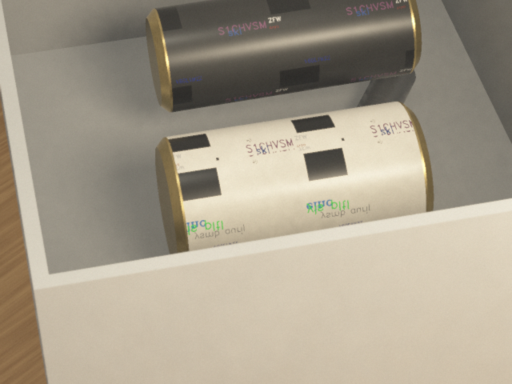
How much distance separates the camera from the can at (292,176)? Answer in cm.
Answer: 73.2 cm
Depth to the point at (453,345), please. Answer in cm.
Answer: 53.5 cm
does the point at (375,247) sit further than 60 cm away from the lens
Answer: nope
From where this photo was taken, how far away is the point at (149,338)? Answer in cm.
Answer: 50.0 cm
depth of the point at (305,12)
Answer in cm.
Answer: 79.9 cm
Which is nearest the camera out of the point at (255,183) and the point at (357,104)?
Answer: the point at (255,183)
